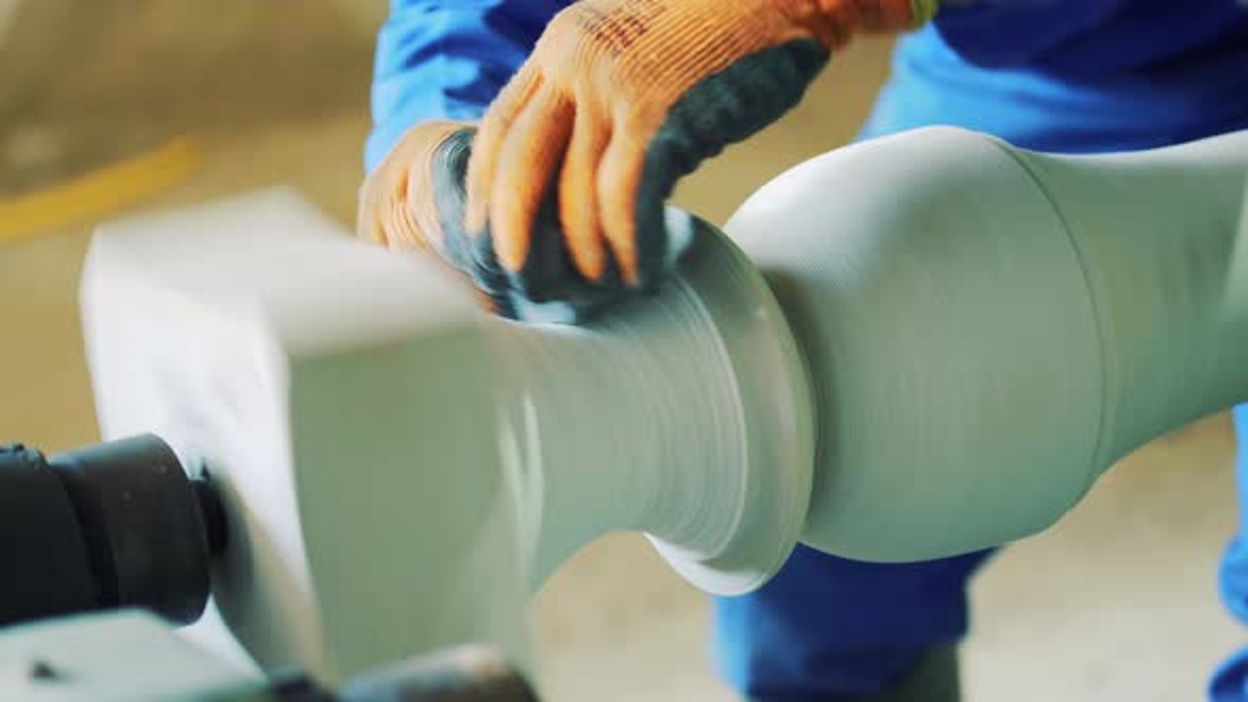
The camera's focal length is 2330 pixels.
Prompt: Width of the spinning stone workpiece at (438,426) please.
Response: 17.4 centimeters

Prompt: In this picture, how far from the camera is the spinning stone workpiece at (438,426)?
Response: 101.0 centimeters

